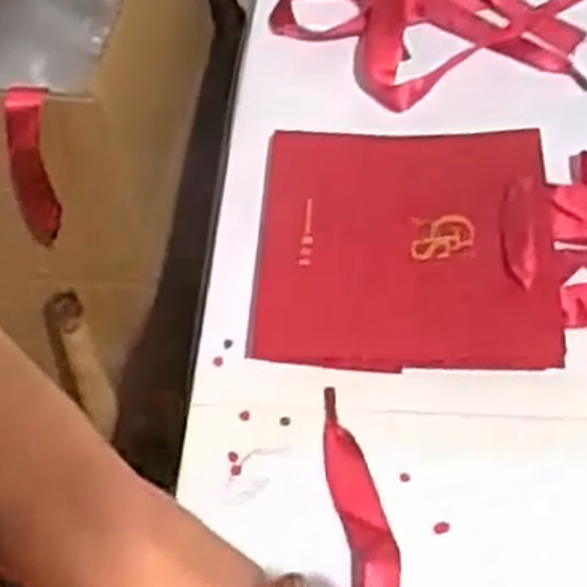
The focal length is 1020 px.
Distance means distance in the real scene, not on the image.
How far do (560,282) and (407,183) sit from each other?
3.66 inches

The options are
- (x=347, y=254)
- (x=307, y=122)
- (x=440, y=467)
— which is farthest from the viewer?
(x=307, y=122)

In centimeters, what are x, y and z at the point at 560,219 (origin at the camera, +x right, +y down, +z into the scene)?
(13.1, -3.6, 50.6)

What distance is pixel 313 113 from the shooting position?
1.833 ft

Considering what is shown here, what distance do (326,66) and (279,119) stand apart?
5.1cm

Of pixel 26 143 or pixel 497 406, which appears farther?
pixel 26 143

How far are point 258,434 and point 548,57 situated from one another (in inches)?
10.90

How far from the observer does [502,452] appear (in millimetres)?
459

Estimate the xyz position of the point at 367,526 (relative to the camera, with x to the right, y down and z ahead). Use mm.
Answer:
(32, 100, 445)

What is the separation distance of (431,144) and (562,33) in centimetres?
12.2

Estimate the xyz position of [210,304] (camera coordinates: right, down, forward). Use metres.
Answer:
(-0.040, 0.005, 0.492)

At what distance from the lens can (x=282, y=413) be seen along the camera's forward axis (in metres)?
0.469

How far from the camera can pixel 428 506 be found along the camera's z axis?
1.464 ft

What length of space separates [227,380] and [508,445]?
0.427ft

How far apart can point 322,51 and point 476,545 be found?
29.7cm

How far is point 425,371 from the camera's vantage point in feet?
1.563

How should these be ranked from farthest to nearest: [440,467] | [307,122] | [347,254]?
[307,122]
[347,254]
[440,467]

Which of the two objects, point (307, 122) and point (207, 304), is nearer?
point (207, 304)

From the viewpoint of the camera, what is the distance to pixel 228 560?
289 millimetres

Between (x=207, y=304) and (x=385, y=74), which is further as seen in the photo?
(x=385, y=74)

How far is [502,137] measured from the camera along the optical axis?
0.532m

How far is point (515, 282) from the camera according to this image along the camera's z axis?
1.563ft

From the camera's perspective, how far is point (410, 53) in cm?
58.0
